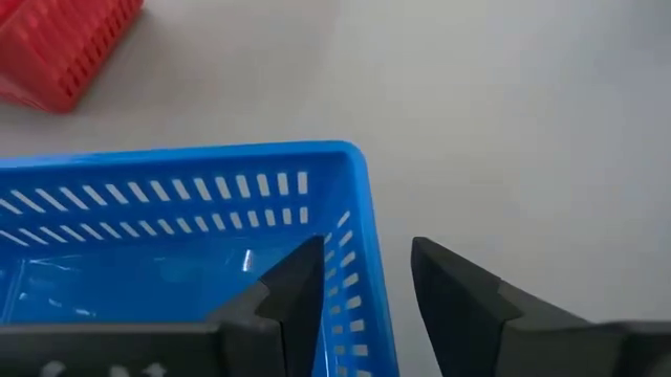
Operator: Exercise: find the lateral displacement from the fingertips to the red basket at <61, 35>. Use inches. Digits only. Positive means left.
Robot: 6.1
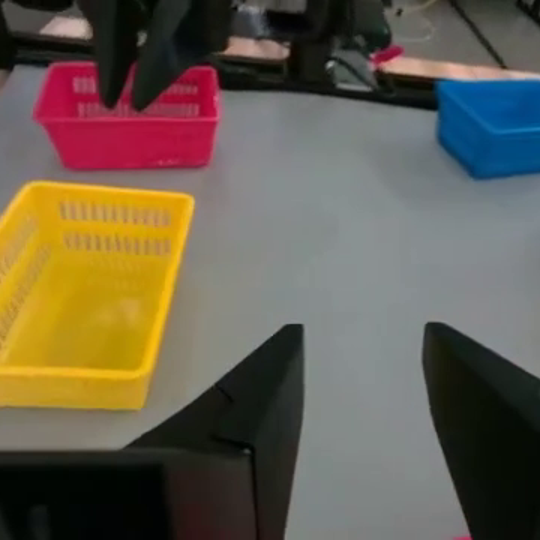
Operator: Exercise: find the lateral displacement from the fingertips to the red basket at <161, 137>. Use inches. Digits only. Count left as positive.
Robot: 6.1
